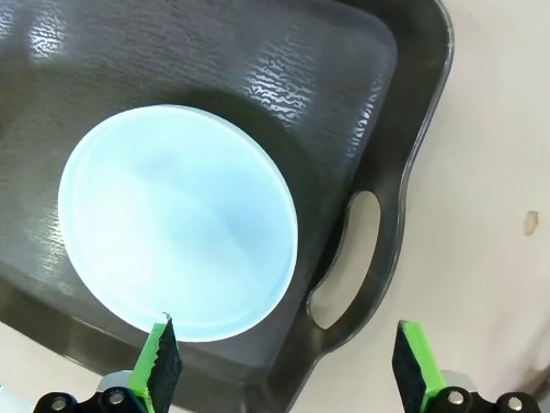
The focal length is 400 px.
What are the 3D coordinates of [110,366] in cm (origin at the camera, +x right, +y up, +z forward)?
(-11.9, -11.4, 25.4)

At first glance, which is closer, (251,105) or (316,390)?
(251,105)

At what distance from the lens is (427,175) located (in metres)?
0.201

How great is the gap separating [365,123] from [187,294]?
12.0cm

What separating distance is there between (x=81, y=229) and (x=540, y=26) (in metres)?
0.255

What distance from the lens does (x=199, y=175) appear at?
15.9cm

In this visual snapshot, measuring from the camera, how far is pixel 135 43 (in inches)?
7.59

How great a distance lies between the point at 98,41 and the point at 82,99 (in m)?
0.035

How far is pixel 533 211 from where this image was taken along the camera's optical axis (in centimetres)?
19.8

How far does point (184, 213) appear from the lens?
0.165 metres

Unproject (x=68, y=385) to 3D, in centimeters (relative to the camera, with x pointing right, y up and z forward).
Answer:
(-19.5, -16.6, 31.3)

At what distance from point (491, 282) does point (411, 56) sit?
0.143 metres

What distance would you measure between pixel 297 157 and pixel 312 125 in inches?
0.73

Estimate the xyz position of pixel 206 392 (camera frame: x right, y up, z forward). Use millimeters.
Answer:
(-49, -132, 260)

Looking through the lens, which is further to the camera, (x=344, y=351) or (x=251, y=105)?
(x=344, y=351)

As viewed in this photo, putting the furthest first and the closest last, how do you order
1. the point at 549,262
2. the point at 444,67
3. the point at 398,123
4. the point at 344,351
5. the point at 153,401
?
the point at 344,351, the point at 549,262, the point at 398,123, the point at 444,67, the point at 153,401

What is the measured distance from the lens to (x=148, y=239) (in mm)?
172

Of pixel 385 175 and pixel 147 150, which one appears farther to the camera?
pixel 385 175

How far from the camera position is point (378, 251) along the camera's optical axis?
0.185m

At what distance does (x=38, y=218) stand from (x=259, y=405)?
0.201 meters

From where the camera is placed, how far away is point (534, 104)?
6.99 inches

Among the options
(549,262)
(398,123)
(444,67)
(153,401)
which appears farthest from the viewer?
(549,262)

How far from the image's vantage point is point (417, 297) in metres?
0.227
